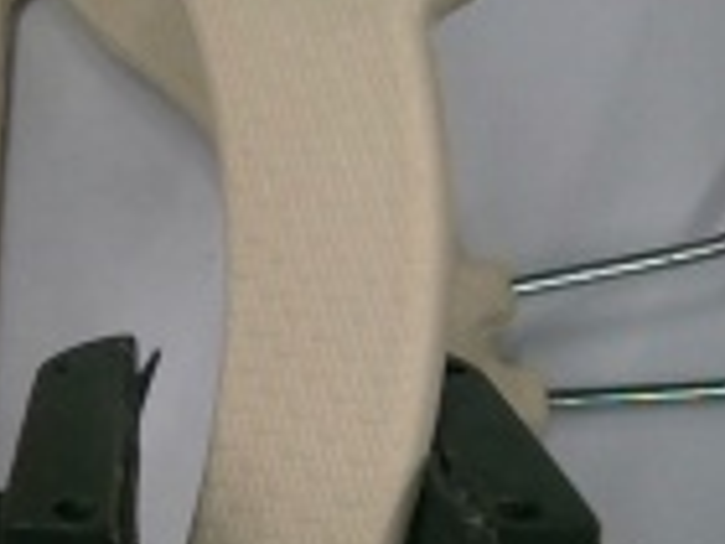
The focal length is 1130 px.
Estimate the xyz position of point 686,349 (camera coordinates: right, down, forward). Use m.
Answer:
(0.037, 0.009, 0.141)

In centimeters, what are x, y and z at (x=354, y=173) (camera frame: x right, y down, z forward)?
(-0.1, -0.7, 8.0)

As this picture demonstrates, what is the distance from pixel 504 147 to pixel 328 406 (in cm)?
8.5

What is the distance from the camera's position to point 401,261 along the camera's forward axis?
76mm

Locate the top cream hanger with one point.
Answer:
(318, 235)

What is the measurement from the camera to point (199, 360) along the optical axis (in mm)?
141

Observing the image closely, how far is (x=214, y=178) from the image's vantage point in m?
0.153

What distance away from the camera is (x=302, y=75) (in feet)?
0.294

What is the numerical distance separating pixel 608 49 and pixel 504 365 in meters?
0.048

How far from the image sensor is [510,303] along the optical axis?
0.465 feet

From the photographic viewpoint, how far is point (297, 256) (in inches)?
3.12

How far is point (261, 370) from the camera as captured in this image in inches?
2.99

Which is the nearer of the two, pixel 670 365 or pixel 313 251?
pixel 313 251

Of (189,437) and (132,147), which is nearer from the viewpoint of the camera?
(189,437)

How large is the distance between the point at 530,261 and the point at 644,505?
3.3 cm

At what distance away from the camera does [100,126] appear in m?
0.157

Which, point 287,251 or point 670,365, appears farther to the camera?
point 670,365
